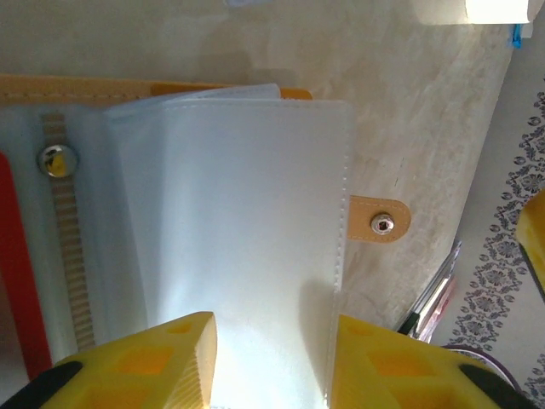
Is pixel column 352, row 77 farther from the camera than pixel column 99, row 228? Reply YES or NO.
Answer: YES
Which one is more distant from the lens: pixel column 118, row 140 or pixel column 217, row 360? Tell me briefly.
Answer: Probably pixel column 217, row 360.
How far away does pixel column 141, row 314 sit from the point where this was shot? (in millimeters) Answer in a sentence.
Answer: The camera is 95 millimeters from pixel column 141, row 314.
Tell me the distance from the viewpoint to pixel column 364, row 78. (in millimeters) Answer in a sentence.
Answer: It's 157 millimeters away.
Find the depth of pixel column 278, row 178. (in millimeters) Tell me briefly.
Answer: 84 millimeters or so.
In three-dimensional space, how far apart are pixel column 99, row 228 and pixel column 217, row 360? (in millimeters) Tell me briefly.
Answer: Just about 54 millimeters.
